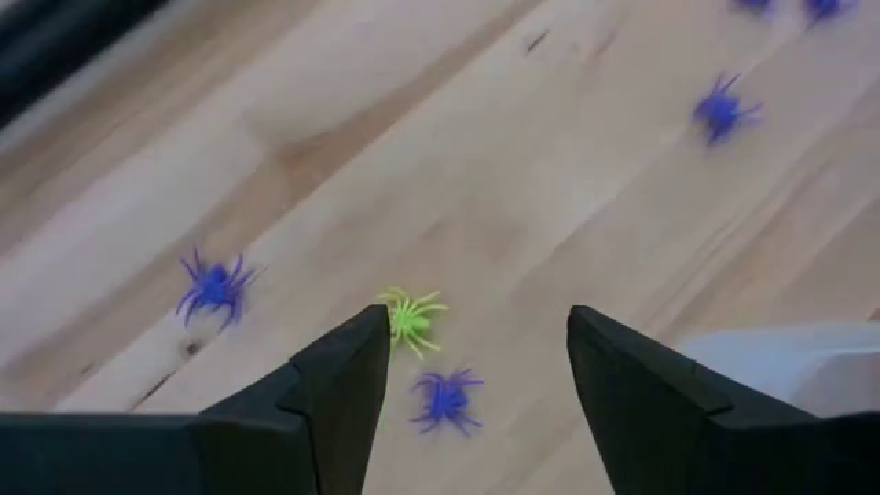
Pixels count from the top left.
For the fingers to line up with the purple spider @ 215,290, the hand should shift ten centimetres to the left.
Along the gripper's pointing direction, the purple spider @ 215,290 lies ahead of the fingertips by seven centimetres.
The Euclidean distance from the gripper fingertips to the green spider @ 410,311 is eight centimetres.
